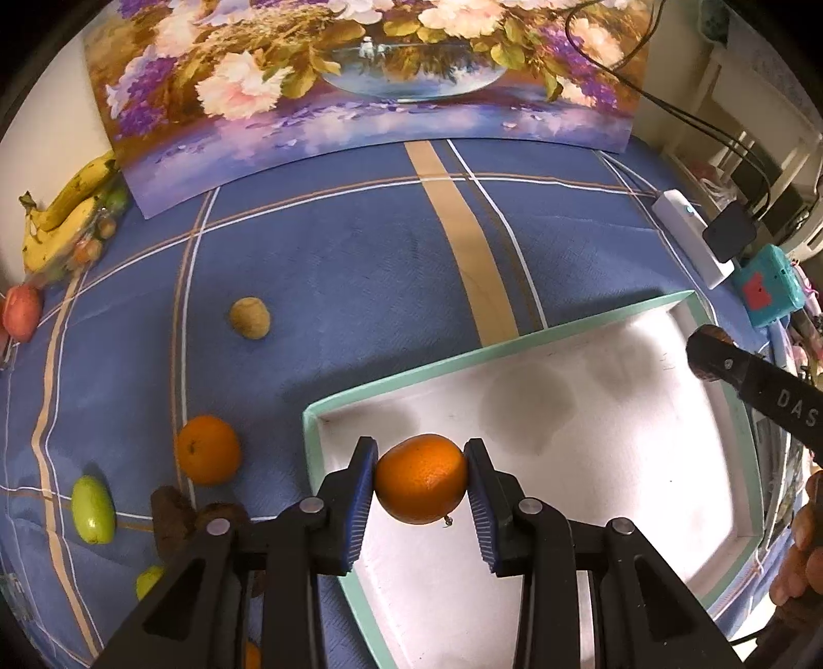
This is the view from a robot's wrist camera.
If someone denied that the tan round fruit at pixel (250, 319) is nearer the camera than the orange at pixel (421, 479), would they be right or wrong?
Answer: right
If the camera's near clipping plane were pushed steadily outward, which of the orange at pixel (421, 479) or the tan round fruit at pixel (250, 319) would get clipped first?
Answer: the orange
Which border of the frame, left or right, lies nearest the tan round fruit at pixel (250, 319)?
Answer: left
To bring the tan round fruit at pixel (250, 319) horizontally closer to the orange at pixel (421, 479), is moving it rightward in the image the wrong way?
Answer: no
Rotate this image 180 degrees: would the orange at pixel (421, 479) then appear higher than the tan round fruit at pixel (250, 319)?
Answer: yes
